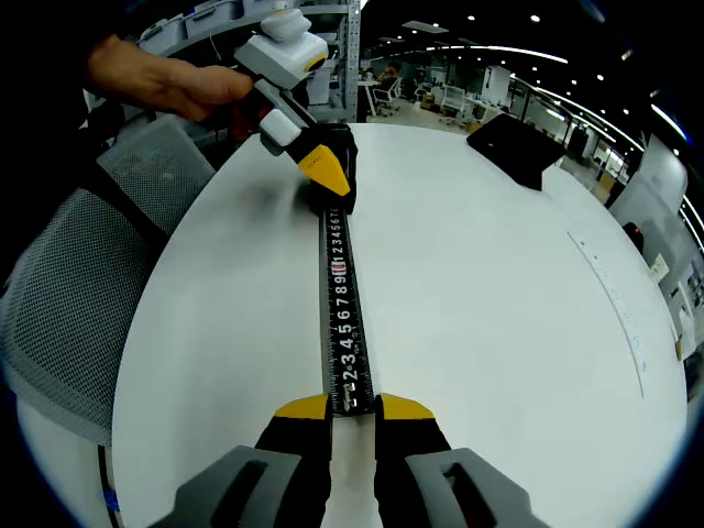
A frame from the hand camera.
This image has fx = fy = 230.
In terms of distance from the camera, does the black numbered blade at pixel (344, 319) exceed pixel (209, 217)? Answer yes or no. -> No
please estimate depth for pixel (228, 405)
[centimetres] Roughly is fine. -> 12 centimetres
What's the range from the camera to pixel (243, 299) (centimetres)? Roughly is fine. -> 17 centimetres
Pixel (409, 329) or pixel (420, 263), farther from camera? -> Pixel (420, 263)
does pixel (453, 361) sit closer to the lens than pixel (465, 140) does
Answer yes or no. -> Yes
